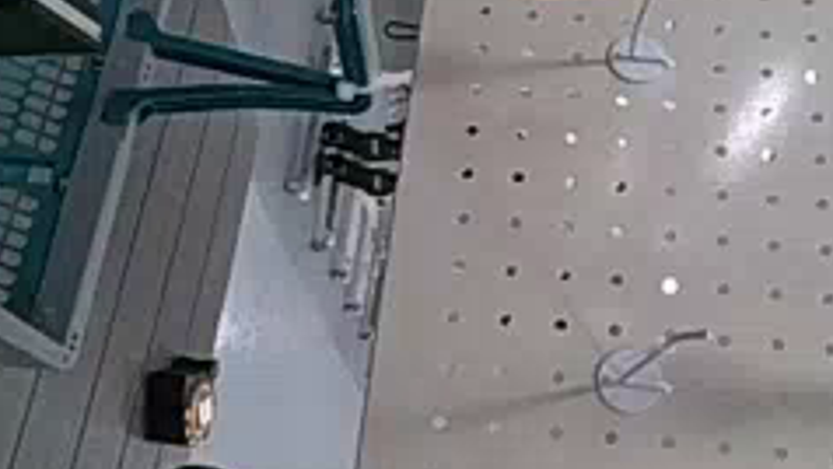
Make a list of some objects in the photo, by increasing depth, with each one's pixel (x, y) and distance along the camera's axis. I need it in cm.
1. white pegboard hook: [628, 383], 39.5 cm
2. small black box: [180, 404], 76.0 cm

